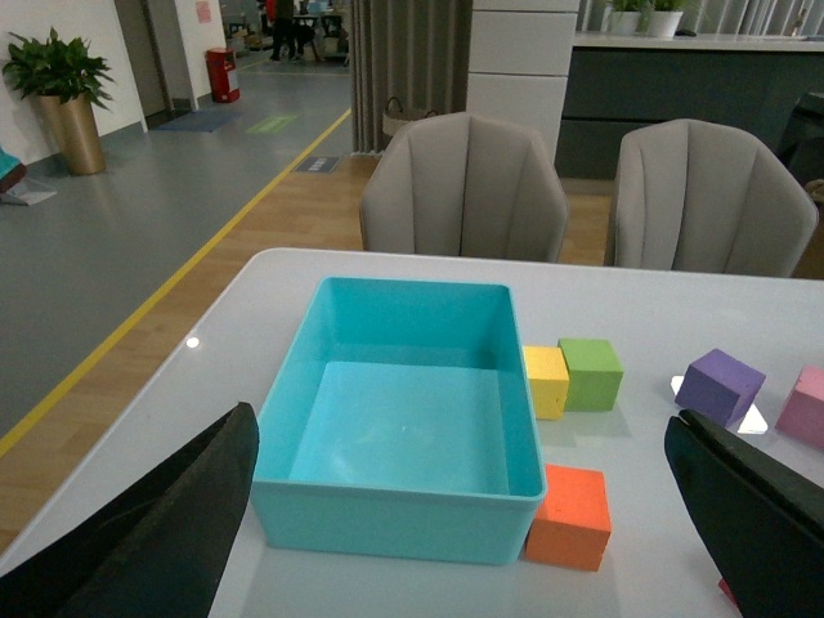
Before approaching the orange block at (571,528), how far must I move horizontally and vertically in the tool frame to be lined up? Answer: Go 4.7 inches to the right and 11.1 inches down.
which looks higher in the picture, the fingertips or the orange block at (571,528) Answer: In the picture, the fingertips appear higher than the orange block at (571,528).
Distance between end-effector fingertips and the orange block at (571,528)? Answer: The gap is 14.2 inches.
